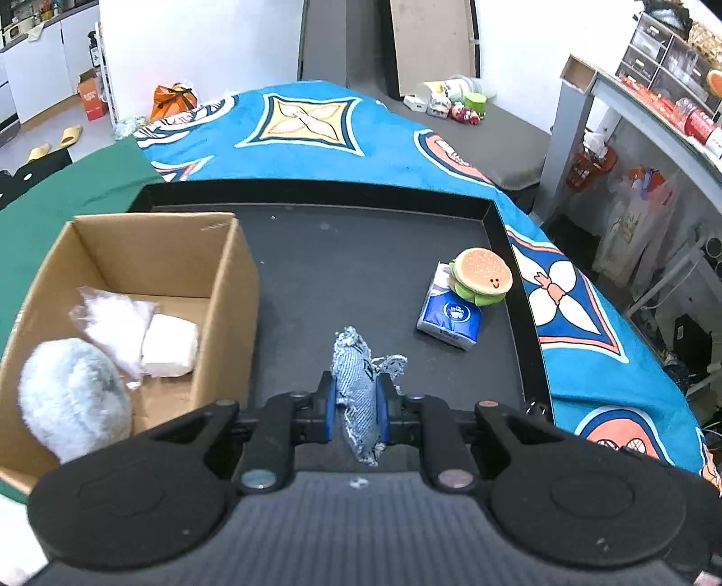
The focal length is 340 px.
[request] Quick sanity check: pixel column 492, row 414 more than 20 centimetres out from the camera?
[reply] no
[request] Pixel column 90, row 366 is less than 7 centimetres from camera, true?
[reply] no
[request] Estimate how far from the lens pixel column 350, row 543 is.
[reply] Roughly 4 centimetres from the viewpoint.
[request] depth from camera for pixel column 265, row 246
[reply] Roughly 33 centimetres from the viewpoint.
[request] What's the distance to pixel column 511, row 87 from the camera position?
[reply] 74 centimetres or so.
